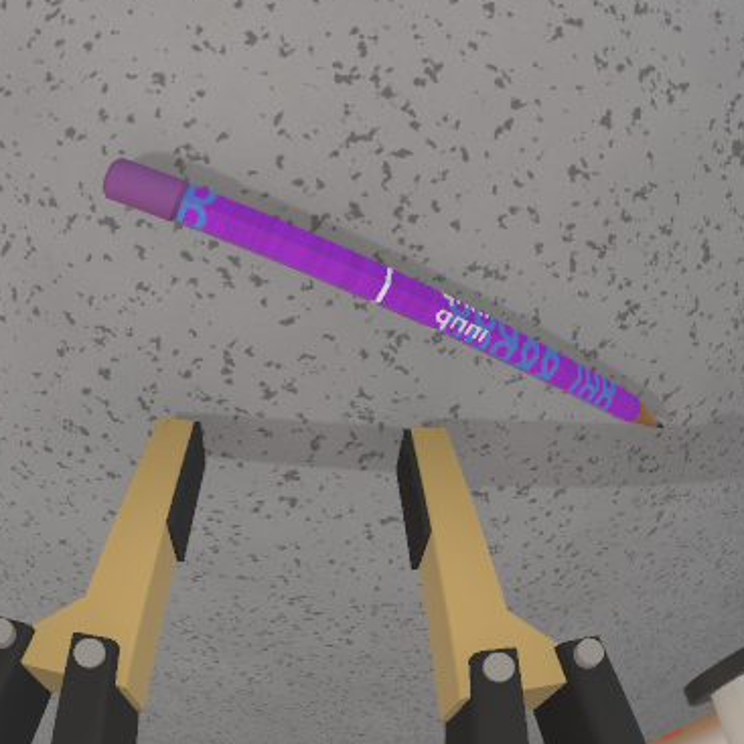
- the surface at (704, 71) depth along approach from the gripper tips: 0.2 inches
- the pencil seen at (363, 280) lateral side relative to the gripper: right
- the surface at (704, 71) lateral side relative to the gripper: right
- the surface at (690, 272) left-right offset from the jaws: right by 3.4 inches
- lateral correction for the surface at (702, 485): right
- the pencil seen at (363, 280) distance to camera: 3.2 inches
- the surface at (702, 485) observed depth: 4.9 inches
